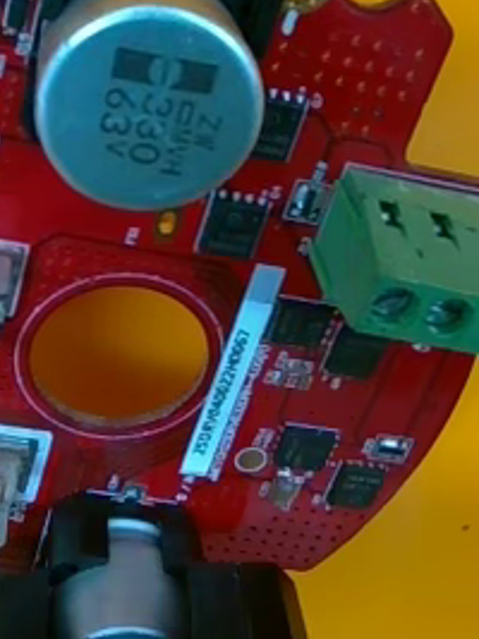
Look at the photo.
Tell me the distance between the camera and the round red circuit board near (156, 240).
3.9 inches
Tell me the distance between the camera and the point at (89, 475).
4.5 inches
Tell me the distance between the camera and the point at (257, 386).
4.4 inches
Tell me the distance between the camera and the point at (360, 487).
4.9 inches
Tell me the distance between the camera and the point at (398, 506).
5.6 inches
